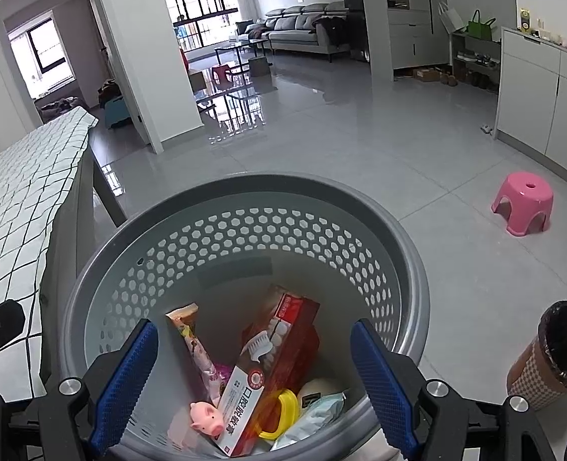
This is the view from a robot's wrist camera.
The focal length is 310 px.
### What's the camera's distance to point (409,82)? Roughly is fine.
about 292 cm

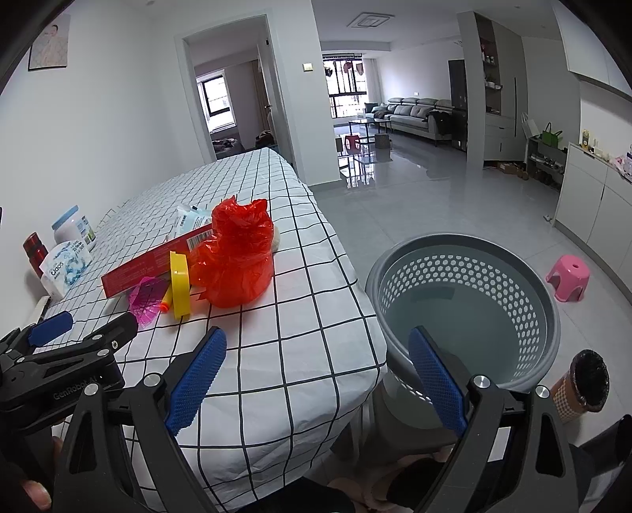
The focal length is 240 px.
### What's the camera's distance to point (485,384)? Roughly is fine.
about 6 cm

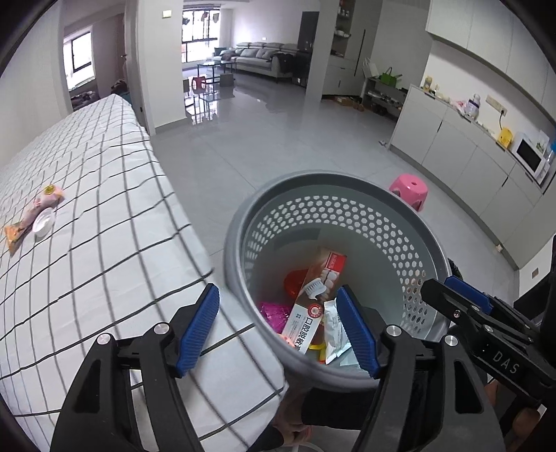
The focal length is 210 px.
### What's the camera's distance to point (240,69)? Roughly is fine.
about 401 cm

